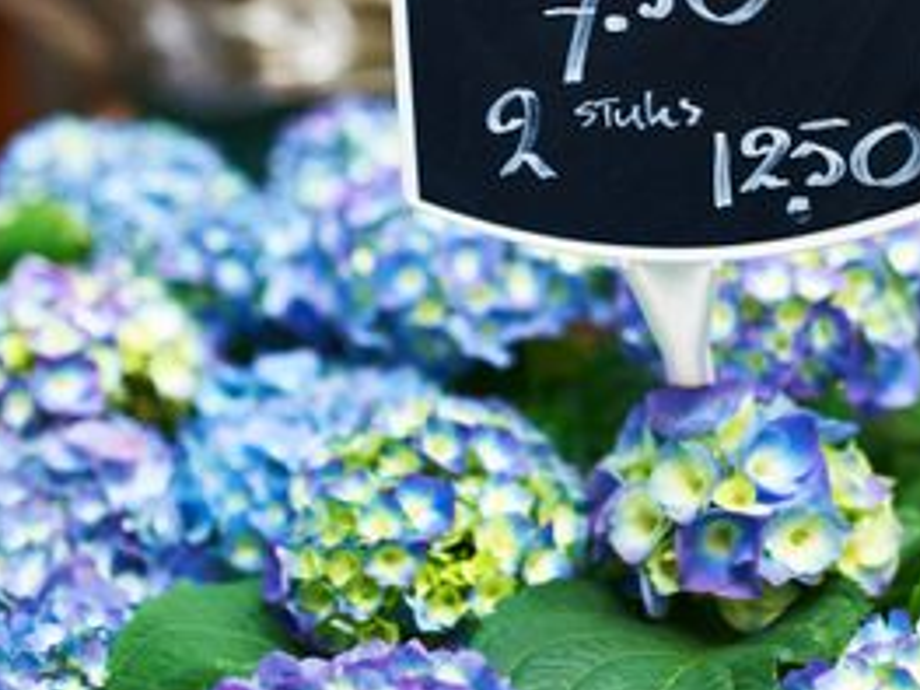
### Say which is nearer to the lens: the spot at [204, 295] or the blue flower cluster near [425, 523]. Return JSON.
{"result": "blue flower cluster near [425, 523]"}

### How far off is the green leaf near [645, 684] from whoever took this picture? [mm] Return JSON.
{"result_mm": 740}

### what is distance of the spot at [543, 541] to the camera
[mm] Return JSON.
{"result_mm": 781}

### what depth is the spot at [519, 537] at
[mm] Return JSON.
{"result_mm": 773}

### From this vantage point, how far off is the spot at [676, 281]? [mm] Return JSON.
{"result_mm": 779}

